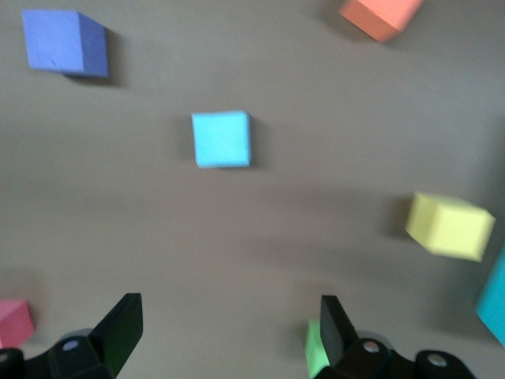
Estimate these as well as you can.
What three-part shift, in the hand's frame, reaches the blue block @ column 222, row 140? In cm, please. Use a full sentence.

The fingertips will meet the blue block @ column 222, row 140 after a gripper-frame move of 2.5 centimeters to the left, 9.6 centimeters up and 20.7 centimeters forward.

